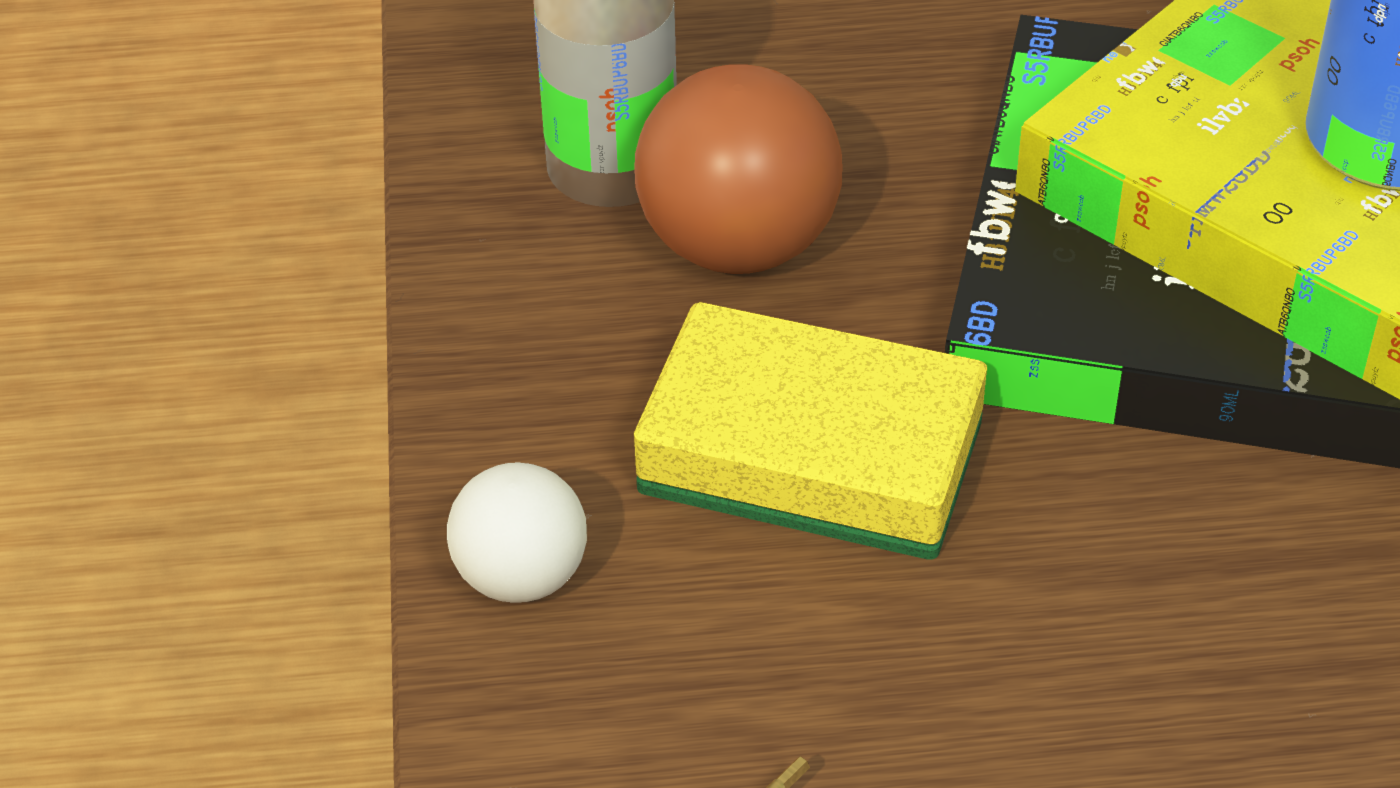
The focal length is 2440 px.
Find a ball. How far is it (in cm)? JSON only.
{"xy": [516, 532], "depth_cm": 67.5}
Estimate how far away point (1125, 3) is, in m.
0.893
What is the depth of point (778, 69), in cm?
87.0
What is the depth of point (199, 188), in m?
2.065
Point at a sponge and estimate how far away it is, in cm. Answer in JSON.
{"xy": [811, 429], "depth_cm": 71.2}
